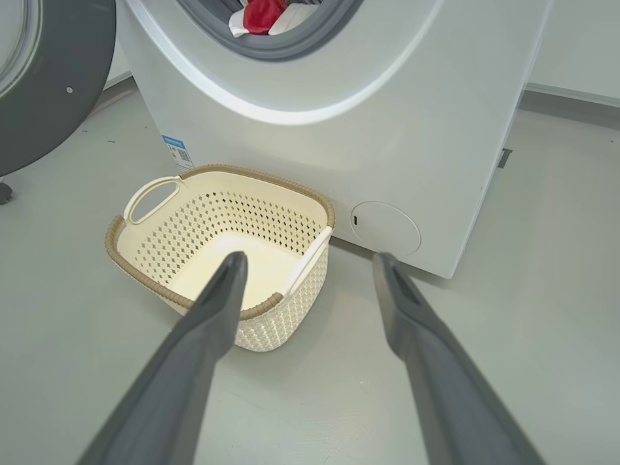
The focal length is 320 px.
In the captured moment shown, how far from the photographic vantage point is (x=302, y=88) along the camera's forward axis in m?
0.424

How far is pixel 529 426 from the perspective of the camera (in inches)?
14.30

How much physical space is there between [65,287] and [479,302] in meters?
0.704

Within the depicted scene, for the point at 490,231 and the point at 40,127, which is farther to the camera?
the point at 490,231

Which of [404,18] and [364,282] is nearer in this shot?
[404,18]

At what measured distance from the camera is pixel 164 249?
20.17 inches

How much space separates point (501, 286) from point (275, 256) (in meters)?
0.364

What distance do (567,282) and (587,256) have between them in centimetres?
7.4

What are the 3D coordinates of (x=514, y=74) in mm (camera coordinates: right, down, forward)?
(174, -135, 291)

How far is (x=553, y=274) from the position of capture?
0.513m

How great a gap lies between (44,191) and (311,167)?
0.749 m

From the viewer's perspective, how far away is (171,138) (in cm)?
61.9

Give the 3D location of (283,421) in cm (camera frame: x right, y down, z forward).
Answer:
(-3.3, 23.2, 38.3)

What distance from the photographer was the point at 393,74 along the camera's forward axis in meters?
0.340

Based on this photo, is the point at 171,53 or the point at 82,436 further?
the point at 171,53

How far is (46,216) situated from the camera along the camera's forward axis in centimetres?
72.5

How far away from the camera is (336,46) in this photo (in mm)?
370

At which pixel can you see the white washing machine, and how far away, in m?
(336, 140), 0.429 m
